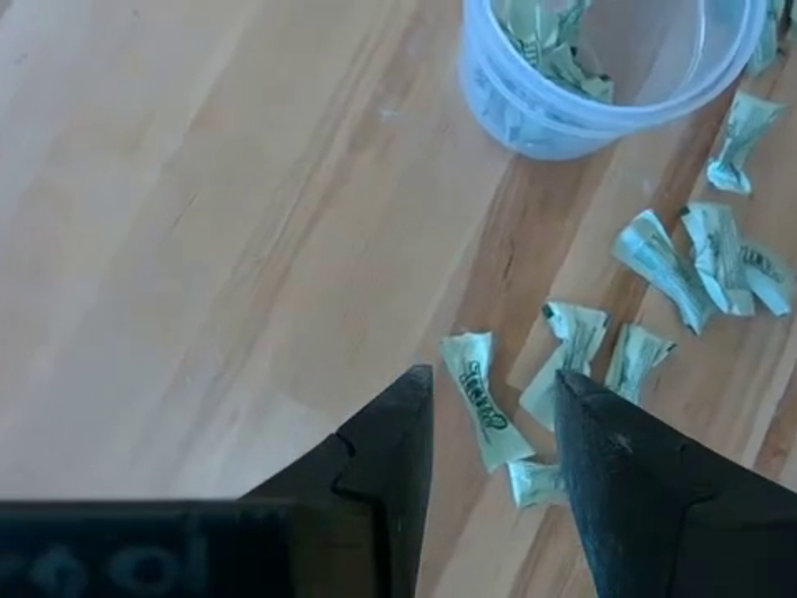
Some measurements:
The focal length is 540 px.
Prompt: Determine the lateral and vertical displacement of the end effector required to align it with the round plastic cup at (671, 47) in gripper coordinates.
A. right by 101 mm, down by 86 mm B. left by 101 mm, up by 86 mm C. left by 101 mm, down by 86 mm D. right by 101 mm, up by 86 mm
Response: D

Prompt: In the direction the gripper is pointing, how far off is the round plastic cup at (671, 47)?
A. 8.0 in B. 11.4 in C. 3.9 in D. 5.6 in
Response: A

